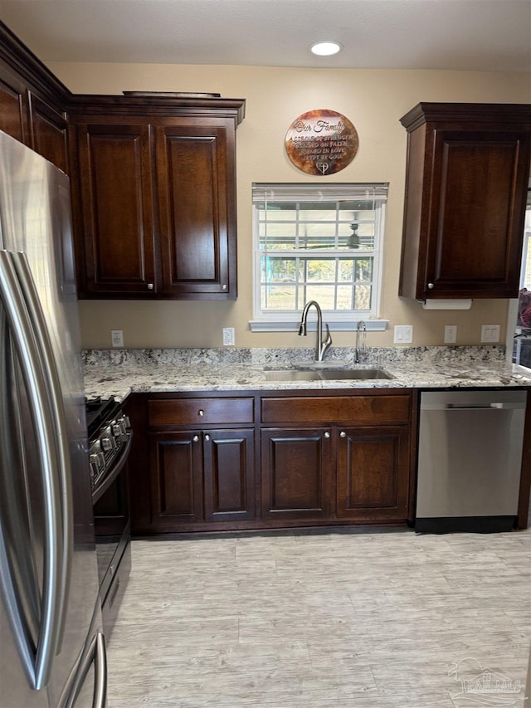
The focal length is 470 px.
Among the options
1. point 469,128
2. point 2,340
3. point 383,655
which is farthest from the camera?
point 469,128

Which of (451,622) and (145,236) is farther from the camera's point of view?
(145,236)

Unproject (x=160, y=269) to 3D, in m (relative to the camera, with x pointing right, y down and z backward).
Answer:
(-0.60, -0.49, -2.68)

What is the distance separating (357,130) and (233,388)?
1807 millimetres

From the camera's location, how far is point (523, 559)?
8.27ft

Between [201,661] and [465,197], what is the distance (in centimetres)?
270

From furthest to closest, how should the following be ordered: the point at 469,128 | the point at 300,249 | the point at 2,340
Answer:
1. the point at 300,249
2. the point at 469,128
3. the point at 2,340

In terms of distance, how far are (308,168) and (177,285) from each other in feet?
3.70

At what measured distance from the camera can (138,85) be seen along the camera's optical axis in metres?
2.83

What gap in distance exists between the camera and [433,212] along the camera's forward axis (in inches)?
108

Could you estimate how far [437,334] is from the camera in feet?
10.4

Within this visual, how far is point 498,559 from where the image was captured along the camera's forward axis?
252cm

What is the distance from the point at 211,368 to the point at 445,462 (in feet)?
4.91

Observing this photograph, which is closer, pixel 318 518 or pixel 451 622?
pixel 451 622

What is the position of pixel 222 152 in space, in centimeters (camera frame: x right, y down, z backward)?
(-24, -112, -259)

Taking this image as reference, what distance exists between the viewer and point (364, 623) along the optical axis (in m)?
2.04

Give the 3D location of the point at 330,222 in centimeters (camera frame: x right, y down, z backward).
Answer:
(43, -87, -308)

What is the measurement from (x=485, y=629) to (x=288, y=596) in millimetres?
868

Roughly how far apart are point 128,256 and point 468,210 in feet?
6.53

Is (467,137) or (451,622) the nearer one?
(451,622)

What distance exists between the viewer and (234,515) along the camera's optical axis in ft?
8.86

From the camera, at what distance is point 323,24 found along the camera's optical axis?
238 cm

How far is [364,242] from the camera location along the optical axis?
3.12 metres
